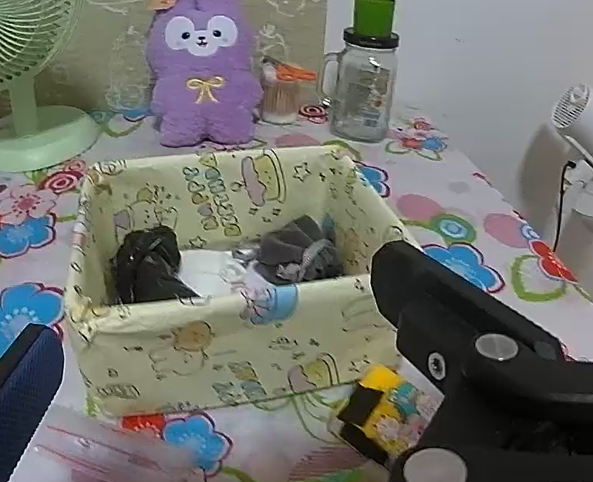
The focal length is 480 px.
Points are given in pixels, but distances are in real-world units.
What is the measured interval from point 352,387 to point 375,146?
37.5 cm

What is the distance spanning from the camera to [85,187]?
0.958 ft

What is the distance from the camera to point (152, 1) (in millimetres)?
554

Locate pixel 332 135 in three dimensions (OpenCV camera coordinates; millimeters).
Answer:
(50, -141, 626)

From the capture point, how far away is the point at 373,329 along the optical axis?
0.893 feet

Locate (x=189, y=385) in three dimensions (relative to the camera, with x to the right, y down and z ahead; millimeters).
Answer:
(-59, 82, 255)

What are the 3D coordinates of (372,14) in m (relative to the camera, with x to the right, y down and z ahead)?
(0.097, -0.271, 0.523)

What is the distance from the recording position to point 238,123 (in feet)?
1.88

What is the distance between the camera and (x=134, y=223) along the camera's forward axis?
348 mm

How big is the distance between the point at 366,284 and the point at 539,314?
0.709 ft

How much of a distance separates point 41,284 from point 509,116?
31.92 inches

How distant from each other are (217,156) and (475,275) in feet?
0.81

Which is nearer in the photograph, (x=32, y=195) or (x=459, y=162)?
(x=32, y=195)

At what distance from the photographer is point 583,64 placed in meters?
0.77

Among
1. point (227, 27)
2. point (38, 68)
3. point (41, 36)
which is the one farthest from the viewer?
point (227, 27)

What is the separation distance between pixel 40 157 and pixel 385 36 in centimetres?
44.8

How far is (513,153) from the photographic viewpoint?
860 mm

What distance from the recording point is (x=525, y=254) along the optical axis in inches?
17.25

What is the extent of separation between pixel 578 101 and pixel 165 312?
0.74m

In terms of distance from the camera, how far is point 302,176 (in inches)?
14.53

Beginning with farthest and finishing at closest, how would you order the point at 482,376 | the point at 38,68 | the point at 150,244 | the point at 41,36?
the point at 38,68
the point at 41,36
the point at 150,244
the point at 482,376

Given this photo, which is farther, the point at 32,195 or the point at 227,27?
the point at 227,27
